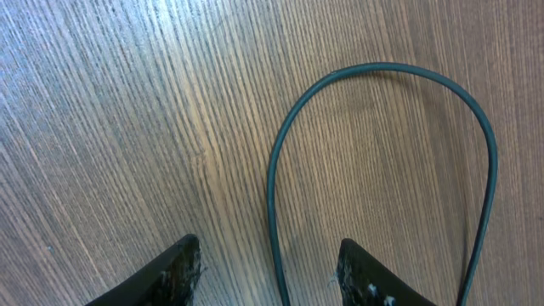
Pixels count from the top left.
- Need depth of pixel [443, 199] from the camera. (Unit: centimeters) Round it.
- 18 centimeters.
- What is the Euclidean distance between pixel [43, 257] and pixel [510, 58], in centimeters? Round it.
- 28 centimeters.
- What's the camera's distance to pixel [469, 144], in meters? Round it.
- 0.18 meters.
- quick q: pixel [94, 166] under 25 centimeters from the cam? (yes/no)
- Yes.
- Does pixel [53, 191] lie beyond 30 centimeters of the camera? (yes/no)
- No.
